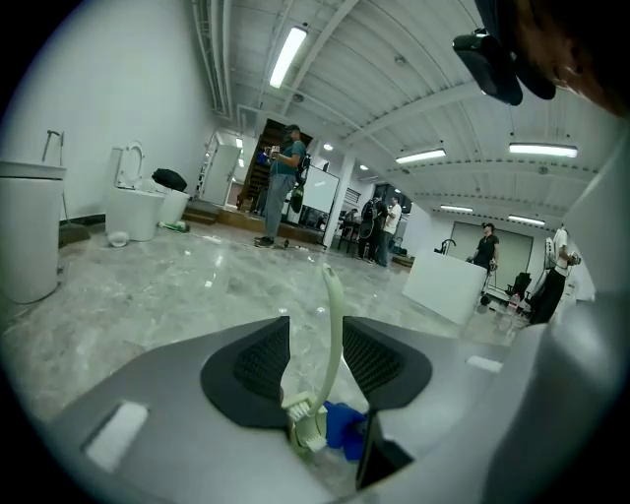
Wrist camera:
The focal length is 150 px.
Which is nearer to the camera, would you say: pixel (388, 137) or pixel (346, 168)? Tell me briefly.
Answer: I'd say pixel (388, 137).
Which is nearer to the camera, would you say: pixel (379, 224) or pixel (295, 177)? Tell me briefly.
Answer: I'd say pixel (295, 177).
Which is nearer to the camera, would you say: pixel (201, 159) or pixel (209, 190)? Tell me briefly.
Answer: I'd say pixel (201, 159).
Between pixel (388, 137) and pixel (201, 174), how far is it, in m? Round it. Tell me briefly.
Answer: They're about 5.1 m apart.
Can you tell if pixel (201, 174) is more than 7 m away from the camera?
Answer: No.
